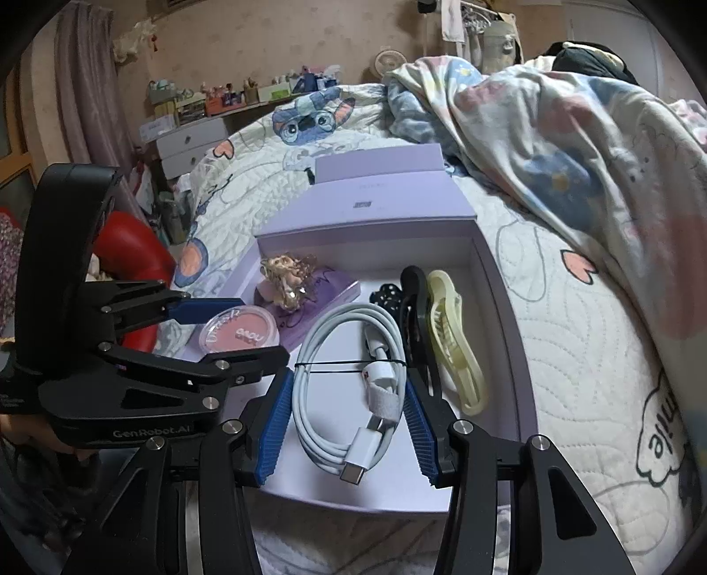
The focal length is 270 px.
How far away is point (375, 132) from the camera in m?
0.643

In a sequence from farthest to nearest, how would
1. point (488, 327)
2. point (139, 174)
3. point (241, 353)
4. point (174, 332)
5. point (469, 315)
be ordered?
1. point (139, 174)
2. point (174, 332)
3. point (469, 315)
4. point (488, 327)
5. point (241, 353)

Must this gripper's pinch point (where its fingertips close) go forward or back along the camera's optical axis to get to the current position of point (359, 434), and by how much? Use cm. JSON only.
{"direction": "back", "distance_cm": 3.4}

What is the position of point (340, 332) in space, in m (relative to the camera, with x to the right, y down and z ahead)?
(-0.007, 0.025, 0.227)

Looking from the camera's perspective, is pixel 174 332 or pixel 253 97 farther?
pixel 253 97

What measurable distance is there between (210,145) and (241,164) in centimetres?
91.4

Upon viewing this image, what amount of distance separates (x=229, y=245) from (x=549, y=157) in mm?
473

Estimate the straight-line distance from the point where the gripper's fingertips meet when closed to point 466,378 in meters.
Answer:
0.078

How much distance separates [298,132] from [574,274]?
70.8 centimetres

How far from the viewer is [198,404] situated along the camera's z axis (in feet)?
0.298

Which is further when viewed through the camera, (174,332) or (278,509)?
(174,332)

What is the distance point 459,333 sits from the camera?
16.1cm

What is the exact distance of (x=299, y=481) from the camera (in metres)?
0.144

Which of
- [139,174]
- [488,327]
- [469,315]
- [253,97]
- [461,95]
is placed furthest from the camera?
[253,97]

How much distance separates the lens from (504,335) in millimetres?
152

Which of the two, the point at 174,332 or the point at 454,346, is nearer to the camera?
the point at 454,346

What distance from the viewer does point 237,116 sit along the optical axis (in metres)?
1.123

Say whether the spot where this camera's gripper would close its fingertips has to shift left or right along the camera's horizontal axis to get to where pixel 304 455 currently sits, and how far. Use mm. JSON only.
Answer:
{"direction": "left", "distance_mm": 30}

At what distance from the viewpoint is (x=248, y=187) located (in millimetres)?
466

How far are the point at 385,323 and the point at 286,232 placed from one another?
182 millimetres

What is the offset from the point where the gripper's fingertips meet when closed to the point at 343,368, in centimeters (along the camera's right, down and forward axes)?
(-0.5, 1.4, 7.2)

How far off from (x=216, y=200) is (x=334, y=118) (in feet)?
1.424

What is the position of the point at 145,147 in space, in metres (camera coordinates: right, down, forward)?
(-1.192, -0.904, 1.068)

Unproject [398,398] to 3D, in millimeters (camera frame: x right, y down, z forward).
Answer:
(19, 37, 99)

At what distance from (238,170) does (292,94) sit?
94.2cm

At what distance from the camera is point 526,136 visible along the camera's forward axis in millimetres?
298

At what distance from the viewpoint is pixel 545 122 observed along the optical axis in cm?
26.5
